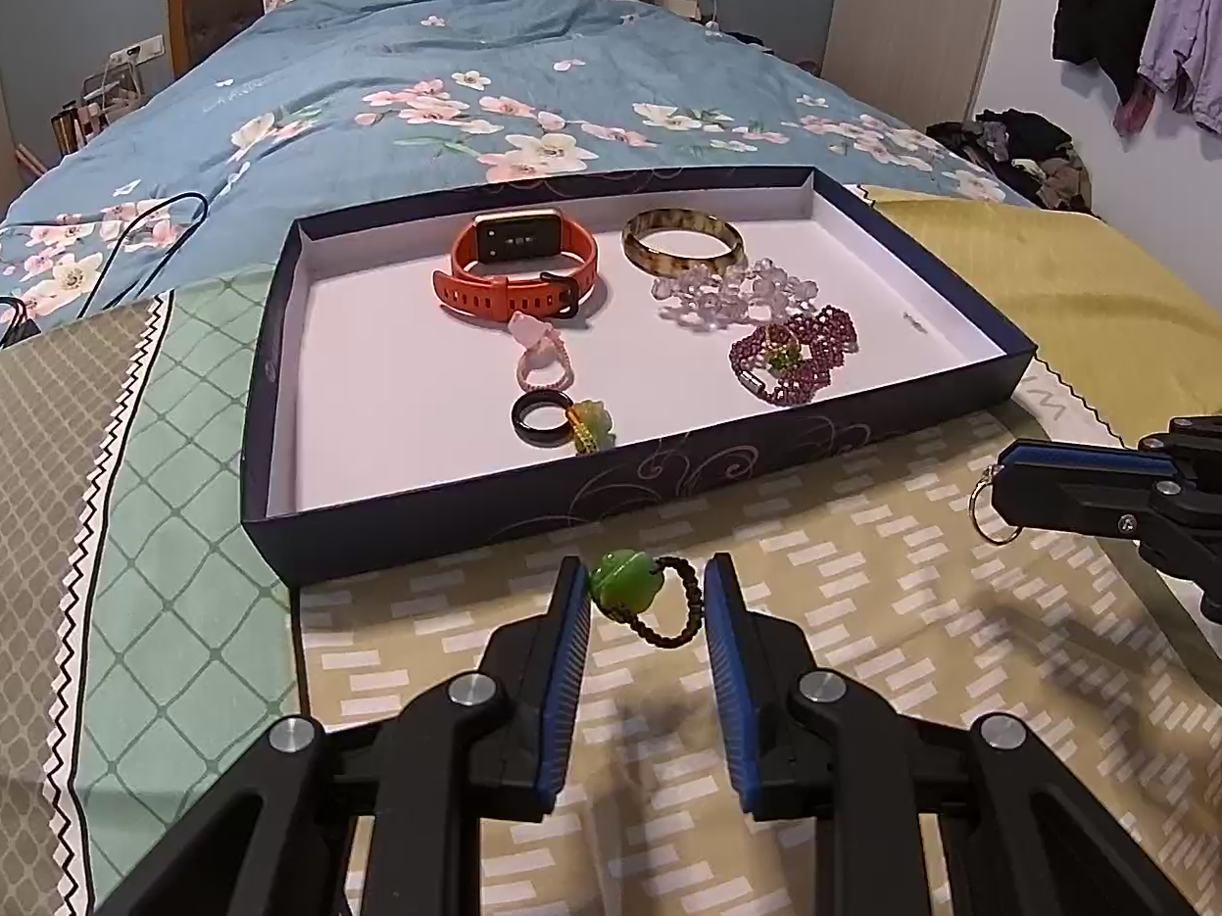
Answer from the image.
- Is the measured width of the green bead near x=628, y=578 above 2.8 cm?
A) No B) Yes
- A) No
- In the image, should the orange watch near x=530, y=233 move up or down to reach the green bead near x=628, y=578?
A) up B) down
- B) down
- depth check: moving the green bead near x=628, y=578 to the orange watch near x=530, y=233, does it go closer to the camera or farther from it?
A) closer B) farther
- B) farther
